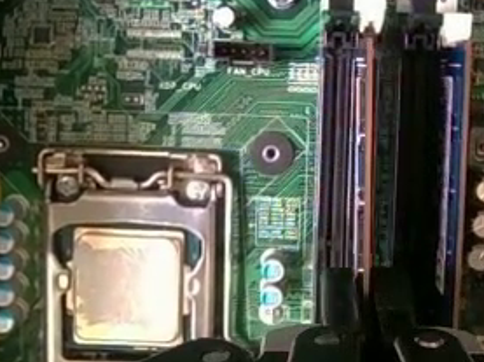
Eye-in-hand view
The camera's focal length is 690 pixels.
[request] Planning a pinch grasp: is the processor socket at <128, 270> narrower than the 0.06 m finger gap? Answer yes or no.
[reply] Yes.
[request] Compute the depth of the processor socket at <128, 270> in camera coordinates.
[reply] 0.188 m.
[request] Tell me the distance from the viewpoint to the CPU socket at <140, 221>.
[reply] 0.188 m.
